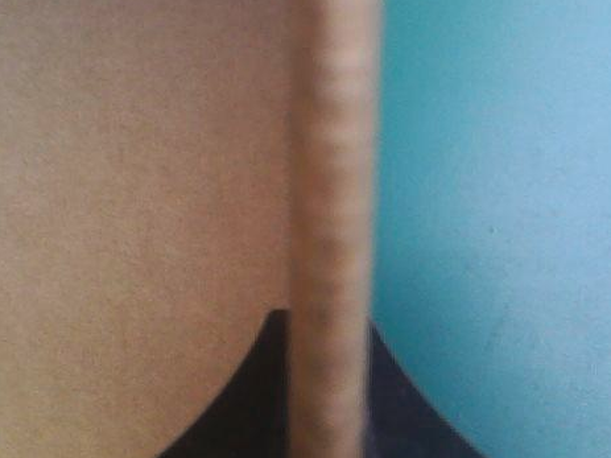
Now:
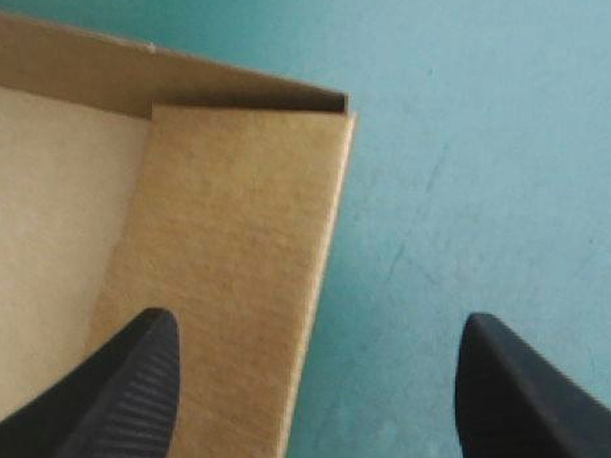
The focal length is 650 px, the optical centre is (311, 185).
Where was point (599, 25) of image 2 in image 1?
out of view
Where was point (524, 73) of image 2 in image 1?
[592, 236]
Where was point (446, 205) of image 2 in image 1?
[505, 367]
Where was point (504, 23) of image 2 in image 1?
[571, 185]
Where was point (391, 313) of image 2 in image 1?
out of view
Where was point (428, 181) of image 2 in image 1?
[487, 341]
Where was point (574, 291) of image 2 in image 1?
out of view
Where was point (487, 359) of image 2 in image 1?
on the gripper
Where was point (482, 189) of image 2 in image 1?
[544, 354]
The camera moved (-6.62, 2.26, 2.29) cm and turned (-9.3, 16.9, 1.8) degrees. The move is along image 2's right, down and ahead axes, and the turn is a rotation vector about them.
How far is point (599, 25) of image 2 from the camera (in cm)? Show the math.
Same point in image 1: out of view, so can't triangulate
Estimated depth: about 32.1 cm
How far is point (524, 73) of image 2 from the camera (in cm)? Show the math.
Same point in image 1: (592, 236)
Lens distortion: small
Without the rotation = (592, 236) rotated by (9.3, -16.9, -1.8) degrees = (384, 124)
Parallax in x = 384 - 524 = -140 px
Pixels from centre = 384 - 311 = 73 px
Depth = (focal length * move right - pixels from centre * move ahead) / parallax = (650 * (-6.62) - 73 * 2.29) / (-140) = (-4303 - 167.17) / (-140) = -4470.17 / (-140) = 31.9 cm
